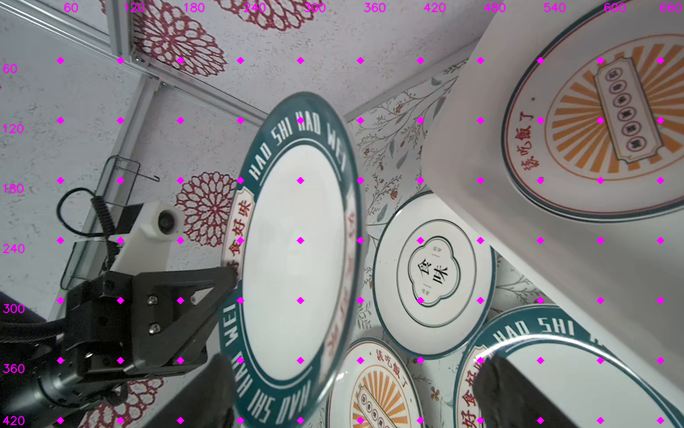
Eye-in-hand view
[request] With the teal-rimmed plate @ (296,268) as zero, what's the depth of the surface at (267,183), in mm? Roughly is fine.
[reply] The surface at (267,183) is 31 mm farther back.
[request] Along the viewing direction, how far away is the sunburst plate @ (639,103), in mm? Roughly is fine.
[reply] Approximately 213 mm.
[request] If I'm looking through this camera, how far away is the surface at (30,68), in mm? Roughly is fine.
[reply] Close to 586 mm.
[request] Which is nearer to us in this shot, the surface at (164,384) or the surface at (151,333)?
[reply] The surface at (151,333) is closest.
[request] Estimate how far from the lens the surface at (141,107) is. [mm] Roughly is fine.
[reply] It's about 661 mm away.
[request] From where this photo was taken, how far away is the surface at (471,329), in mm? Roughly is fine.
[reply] Approximately 295 mm.
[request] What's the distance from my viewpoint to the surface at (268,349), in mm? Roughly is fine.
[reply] The depth is 205 mm.
